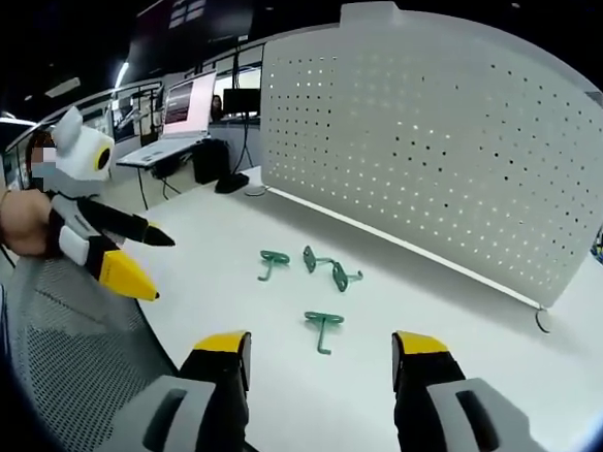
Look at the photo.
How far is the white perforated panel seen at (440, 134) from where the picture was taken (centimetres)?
24.5 cm
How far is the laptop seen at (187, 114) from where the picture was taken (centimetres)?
65.3 cm
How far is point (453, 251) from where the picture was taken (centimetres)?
29.6 cm
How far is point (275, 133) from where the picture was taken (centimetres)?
45.4 cm
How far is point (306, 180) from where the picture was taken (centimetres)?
45.0 cm
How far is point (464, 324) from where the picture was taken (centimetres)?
20.9 cm
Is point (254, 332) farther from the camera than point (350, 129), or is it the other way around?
Point (350, 129)
